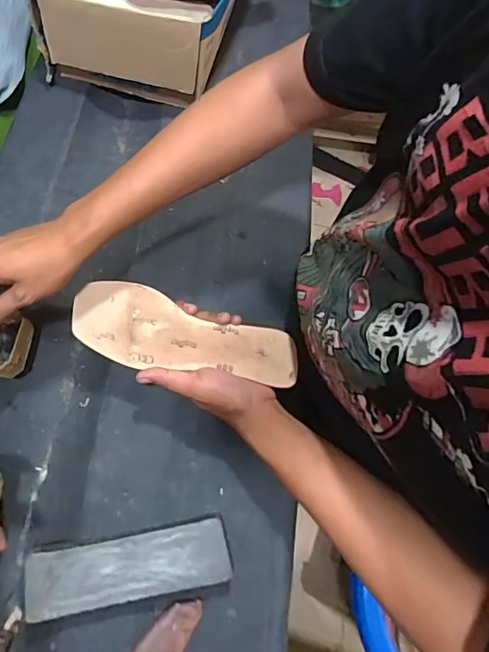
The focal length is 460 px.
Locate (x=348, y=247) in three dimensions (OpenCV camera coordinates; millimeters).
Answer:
(85, -78, 423)

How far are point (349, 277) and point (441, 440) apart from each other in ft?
0.476

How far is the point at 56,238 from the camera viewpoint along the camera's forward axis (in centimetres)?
40.4

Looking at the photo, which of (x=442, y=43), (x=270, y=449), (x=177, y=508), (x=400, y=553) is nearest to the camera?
(x=442, y=43)

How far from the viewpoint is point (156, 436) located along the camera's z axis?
0.567 m

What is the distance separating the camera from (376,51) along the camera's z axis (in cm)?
30.6

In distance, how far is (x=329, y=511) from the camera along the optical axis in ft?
1.575

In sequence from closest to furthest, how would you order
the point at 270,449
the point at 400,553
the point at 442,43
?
the point at 442,43
the point at 400,553
the point at 270,449

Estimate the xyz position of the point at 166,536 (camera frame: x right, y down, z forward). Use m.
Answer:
(-0.088, 0.188, 0.519)

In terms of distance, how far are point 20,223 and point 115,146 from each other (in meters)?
0.199

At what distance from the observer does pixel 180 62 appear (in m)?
0.553

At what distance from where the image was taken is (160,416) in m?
0.578

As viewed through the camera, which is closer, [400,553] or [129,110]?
[400,553]

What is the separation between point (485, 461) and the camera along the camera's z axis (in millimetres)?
289

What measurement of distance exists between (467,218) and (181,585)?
0.421 m

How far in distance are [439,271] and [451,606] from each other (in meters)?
0.254

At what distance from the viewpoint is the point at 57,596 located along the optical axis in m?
0.487

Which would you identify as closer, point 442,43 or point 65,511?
point 442,43

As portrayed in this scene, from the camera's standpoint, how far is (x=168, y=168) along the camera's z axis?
0.393m

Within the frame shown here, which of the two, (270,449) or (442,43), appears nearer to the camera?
(442,43)

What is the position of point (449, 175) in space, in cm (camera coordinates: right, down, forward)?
(11.2, -9.1, 27.5)

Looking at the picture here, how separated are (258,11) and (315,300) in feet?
2.018

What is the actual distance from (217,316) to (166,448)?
0.161 m
